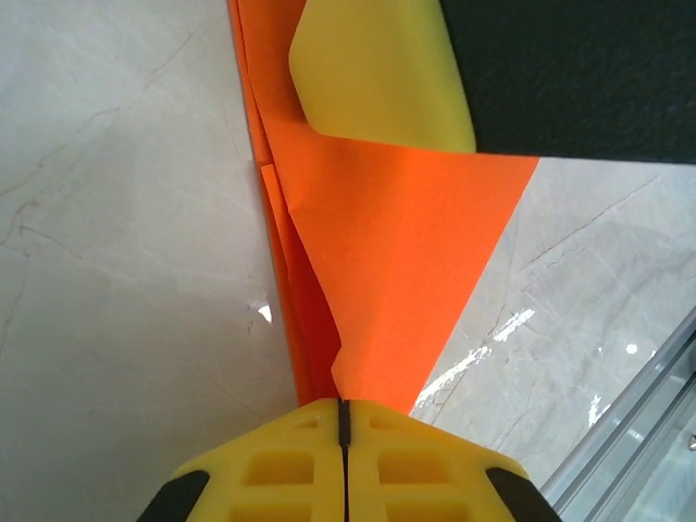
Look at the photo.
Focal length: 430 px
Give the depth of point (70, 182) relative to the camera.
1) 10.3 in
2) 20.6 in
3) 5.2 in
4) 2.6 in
4) 2.6 in
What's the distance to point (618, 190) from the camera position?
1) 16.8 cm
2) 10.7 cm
1) 16.8 cm
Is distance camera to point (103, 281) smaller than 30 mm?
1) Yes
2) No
2) No
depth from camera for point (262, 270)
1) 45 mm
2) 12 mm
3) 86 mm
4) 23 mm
3) 86 mm
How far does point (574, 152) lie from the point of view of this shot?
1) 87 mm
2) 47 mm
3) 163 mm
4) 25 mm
2) 47 mm
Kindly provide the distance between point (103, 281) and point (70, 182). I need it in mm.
16 mm.
